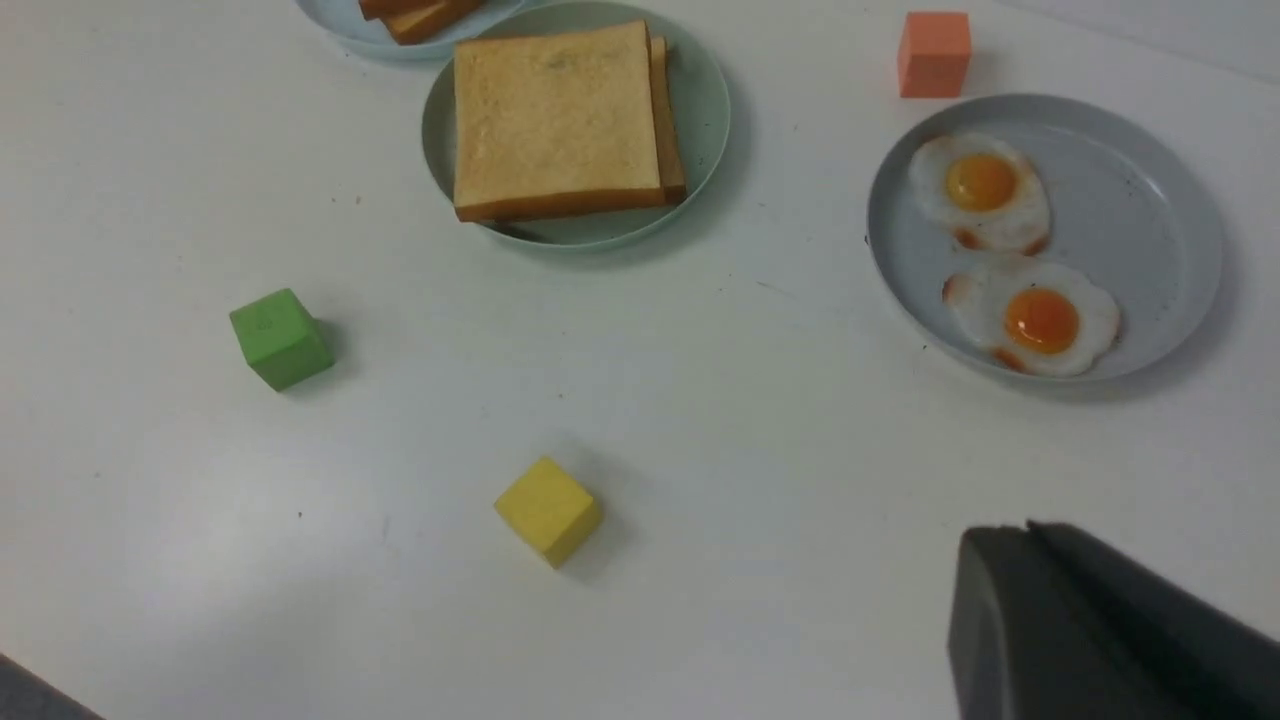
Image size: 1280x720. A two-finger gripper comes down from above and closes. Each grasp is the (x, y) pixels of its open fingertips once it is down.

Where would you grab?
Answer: [[241, 370], [341, 323]]

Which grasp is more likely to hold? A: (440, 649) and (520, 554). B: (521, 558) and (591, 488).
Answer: B

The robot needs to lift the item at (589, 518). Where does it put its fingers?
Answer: [[500, 564], [598, 470]]

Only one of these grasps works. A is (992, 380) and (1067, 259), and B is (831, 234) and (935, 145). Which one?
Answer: A

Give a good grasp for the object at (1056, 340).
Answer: [[956, 349], [1069, 255]]

